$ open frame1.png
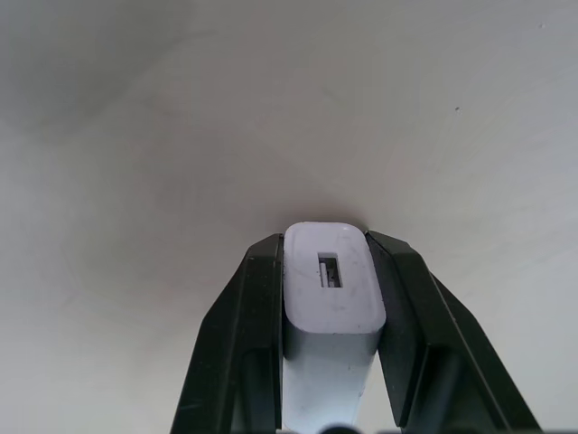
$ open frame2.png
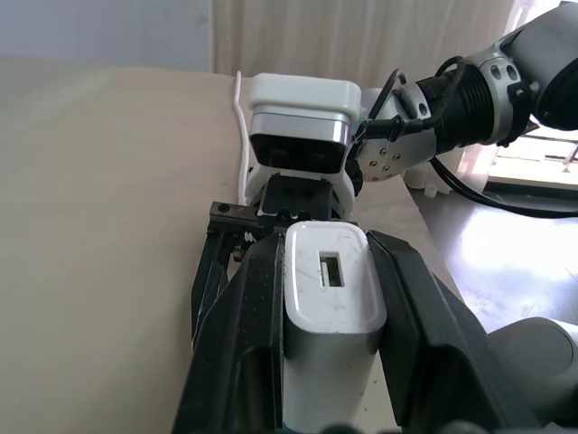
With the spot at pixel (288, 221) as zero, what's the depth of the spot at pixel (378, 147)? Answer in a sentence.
Relative to the camera, the spot at pixel (378, 147) is deeper than the spot at pixel (288, 221) by 0.06 metres.
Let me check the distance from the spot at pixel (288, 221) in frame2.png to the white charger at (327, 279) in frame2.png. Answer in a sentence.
distance from the spot at pixel (288, 221) in frame2.png to the white charger at (327, 279) in frame2.png is roughly 0.09 metres
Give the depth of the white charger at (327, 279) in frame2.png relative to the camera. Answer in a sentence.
Looking through the camera, the white charger at (327, 279) in frame2.png is about 0.08 metres away.
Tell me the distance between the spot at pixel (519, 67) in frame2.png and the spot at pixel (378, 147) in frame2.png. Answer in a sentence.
Taking depth into account, the spot at pixel (519, 67) in frame2.png and the spot at pixel (378, 147) in frame2.png are 0.11 metres apart.
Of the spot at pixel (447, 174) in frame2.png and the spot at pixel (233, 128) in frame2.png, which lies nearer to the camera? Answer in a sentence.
Of the spot at pixel (447, 174) in frame2.png and the spot at pixel (233, 128) in frame2.png, the camera is closer to the spot at pixel (447, 174) in frame2.png.
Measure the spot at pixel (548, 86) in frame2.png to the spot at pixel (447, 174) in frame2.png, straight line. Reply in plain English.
Straight-line distance, the spot at pixel (548, 86) in frame2.png to the spot at pixel (447, 174) in frame2.png: 0.09 metres.
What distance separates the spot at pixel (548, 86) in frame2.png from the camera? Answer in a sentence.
The z-distance from the camera to the spot at pixel (548, 86) in frame2.png is 0.22 metres.
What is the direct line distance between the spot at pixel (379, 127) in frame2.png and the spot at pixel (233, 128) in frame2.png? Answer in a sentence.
The distance of the spot at pixel (379, 127) in frame2.png from the spot at pixel (233, 128) in frame2.png is about 0.25 metres.
